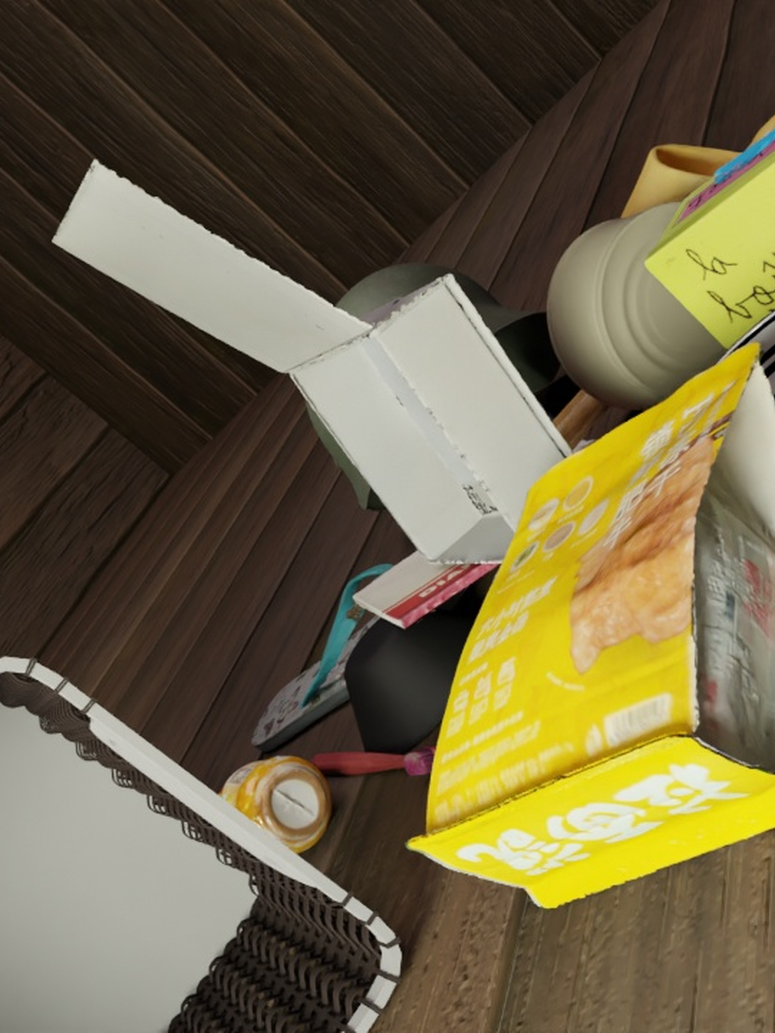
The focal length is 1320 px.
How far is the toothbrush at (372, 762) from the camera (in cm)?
84.0
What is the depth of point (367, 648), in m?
0.98
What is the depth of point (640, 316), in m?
0.81
